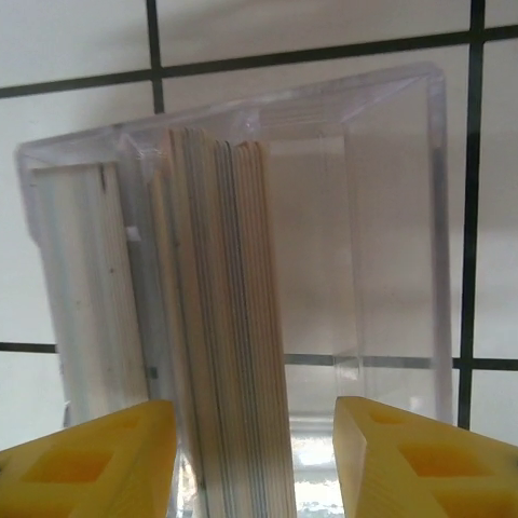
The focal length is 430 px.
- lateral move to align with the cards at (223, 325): Left by 0.6 centimeters
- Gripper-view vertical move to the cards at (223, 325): Up
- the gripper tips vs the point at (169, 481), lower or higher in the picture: Higher
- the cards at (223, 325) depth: 8.2 centimeters
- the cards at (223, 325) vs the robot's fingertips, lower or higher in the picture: Higher
